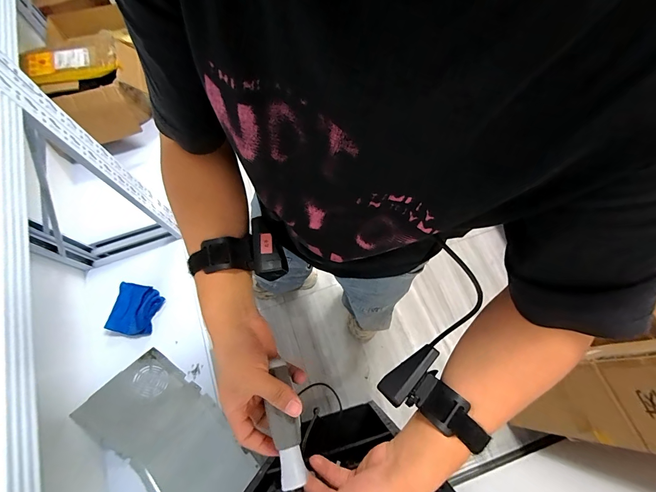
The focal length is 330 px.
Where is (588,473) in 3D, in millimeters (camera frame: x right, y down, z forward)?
(639, 558, 799)

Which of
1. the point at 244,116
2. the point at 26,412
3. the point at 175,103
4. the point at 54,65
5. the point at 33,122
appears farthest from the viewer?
the point at 54,65

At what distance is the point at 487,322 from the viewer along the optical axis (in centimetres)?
31.8

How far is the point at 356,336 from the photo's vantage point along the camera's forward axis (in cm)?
126.9

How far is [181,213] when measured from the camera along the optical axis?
1.140ft

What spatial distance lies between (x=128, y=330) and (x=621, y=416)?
1.416 meters

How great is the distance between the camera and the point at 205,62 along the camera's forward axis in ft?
0.764

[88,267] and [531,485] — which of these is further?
[88,267]

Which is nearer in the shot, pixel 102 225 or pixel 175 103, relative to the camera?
pixel 175 103

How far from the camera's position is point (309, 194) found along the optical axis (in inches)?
11.94

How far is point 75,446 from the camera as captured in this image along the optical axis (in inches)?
39.76

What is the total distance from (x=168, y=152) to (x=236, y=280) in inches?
6.01

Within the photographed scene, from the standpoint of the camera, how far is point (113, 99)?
1.273 meters

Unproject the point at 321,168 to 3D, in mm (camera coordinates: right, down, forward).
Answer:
(-5, -65, 273)

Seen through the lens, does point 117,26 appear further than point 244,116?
Yes

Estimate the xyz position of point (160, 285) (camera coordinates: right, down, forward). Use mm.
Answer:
(-624, 148, 1214)

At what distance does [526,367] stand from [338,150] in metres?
0.240

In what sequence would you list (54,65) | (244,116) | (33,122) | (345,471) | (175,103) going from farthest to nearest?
(54,65), (33,122), (345,471), (175,103), (244,116)

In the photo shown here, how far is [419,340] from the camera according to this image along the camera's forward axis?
1295 mm

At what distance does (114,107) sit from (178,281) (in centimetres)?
72.9

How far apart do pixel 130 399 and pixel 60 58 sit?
128.2 centimetres

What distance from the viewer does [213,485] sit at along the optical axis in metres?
1.125

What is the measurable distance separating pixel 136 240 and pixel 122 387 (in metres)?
0.572
